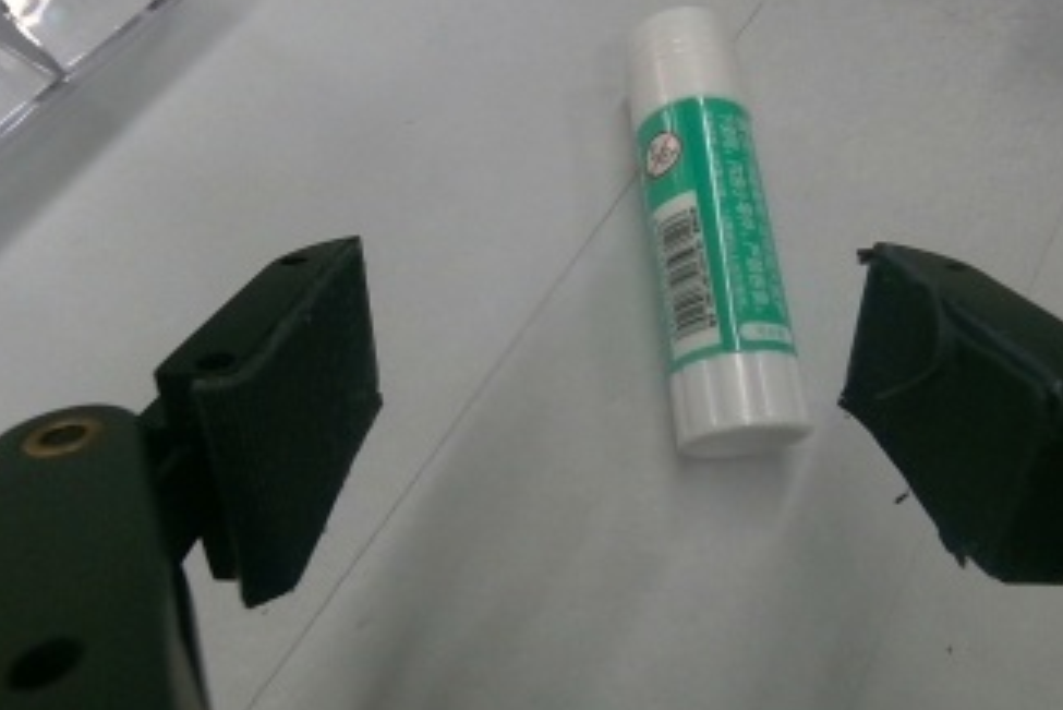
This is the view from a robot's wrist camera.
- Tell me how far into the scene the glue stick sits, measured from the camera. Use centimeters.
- Roughly 13.1cm.
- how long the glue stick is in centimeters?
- Roughly 9.8cm.
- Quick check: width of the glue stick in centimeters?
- Roughly 2.2cm.
